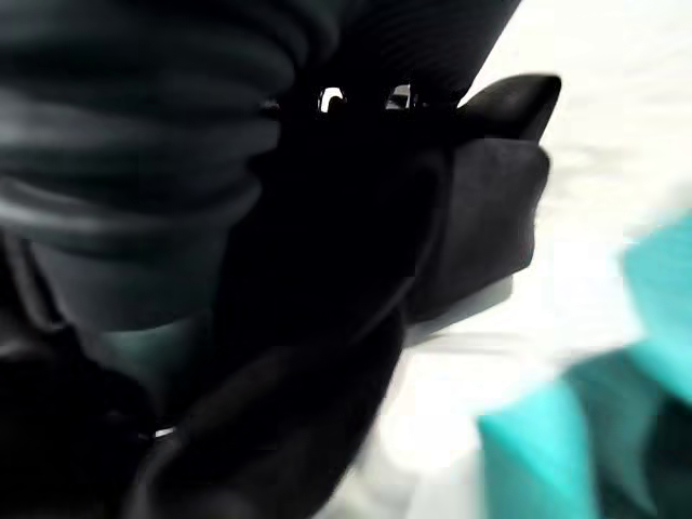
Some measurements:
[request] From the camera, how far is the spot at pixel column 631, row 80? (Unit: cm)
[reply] Somewhere near 12.9 centimetres.
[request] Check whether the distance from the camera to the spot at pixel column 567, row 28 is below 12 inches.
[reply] yes
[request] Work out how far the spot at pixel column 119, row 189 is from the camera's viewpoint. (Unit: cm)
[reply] About 4.9 centimetres from the camera.
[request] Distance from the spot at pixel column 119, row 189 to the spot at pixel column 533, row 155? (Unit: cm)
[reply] 11.7 centimetres or so.
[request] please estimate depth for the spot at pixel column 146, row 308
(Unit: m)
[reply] Its depth is about 0.061 metres.
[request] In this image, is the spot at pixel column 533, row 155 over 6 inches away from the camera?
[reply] no
